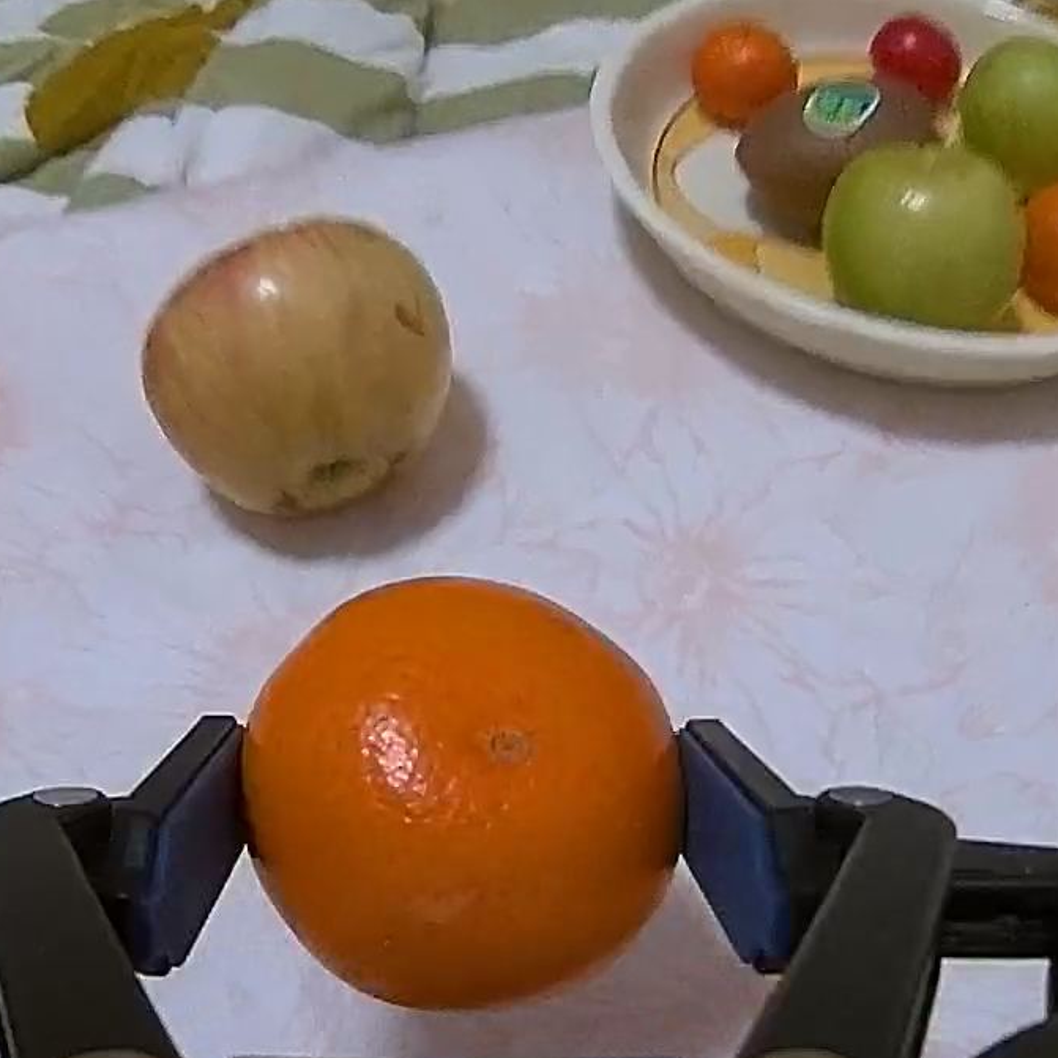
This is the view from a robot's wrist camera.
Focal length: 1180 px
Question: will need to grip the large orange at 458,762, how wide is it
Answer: 47 millimeters

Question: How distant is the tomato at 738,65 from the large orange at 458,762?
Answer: 310 millimeters

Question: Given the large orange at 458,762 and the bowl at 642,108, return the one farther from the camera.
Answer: the bowl

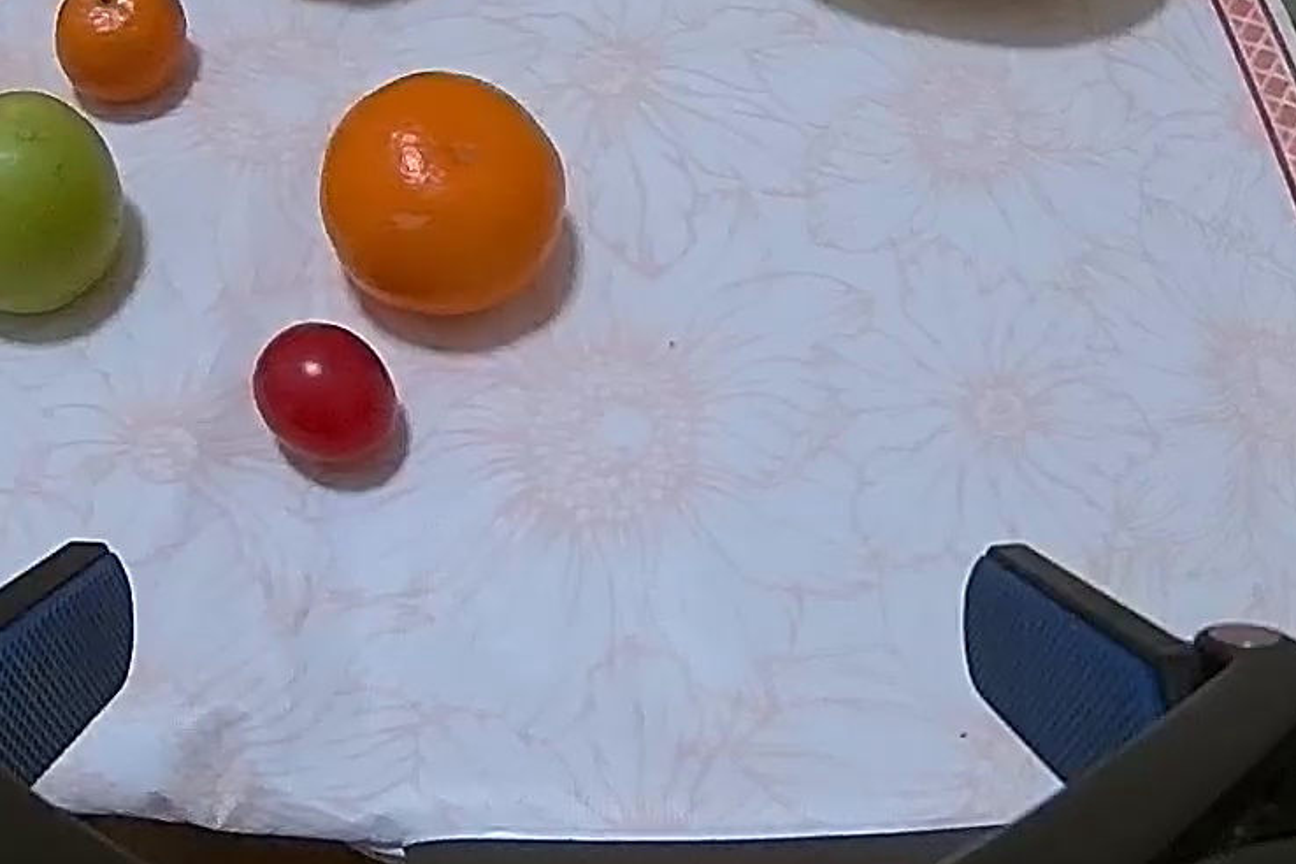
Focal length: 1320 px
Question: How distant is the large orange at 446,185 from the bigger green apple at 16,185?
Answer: 101 millimeters

